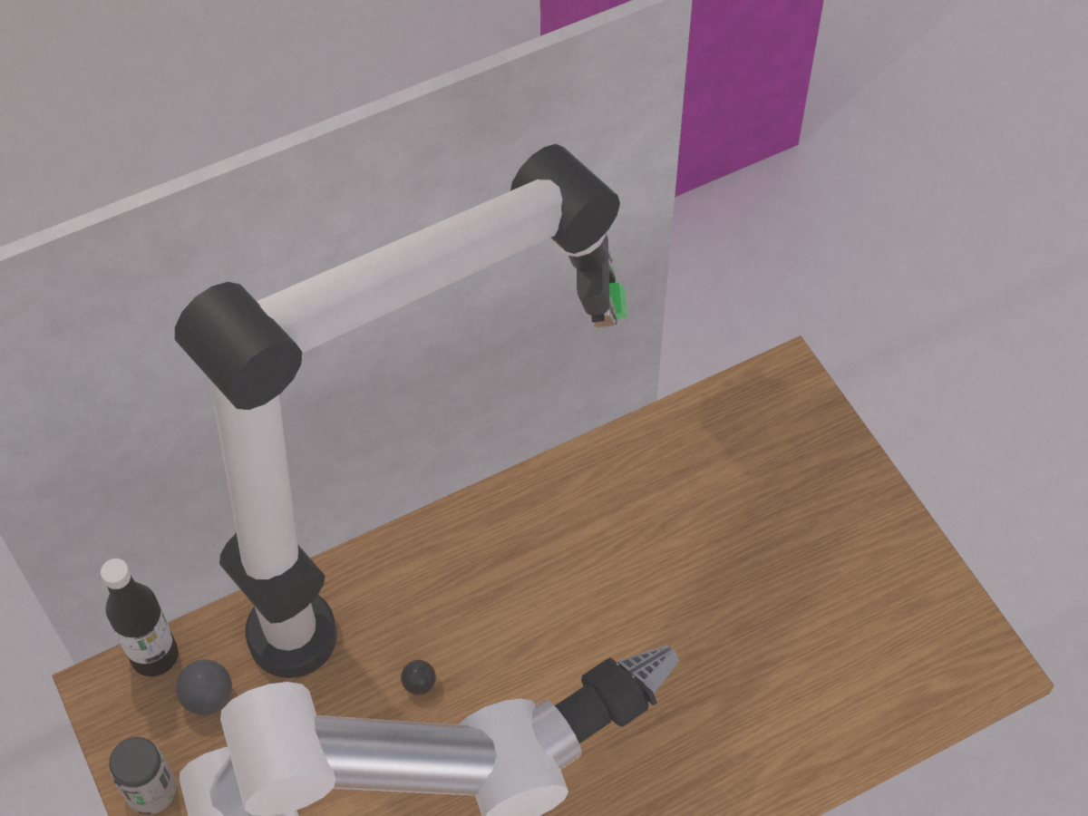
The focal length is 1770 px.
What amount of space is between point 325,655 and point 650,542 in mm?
437

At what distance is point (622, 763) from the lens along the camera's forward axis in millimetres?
2107

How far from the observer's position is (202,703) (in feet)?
6.878

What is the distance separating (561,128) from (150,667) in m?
0.901

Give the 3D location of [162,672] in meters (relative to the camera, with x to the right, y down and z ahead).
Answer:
(-0.468, 0.324, 2.168)

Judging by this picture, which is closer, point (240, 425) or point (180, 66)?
point (240, 425)

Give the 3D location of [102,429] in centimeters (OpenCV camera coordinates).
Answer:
(-61.1, 3.0, 244.9)

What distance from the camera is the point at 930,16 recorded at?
3.983 m

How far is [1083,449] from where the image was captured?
11.110ft

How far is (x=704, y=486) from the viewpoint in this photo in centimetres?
230.5

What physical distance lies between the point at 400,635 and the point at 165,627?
28.7cm

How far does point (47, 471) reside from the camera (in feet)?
8.080

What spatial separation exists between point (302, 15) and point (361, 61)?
198mm

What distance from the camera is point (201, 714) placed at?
6.925ft

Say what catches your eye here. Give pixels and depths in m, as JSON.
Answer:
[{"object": "ball", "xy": [418, 677], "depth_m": 2.123}, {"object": "bottle", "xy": [138, 621], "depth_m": 2.049}]

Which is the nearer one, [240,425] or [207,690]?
[240,425]

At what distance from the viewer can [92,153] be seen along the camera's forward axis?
149.23 inches
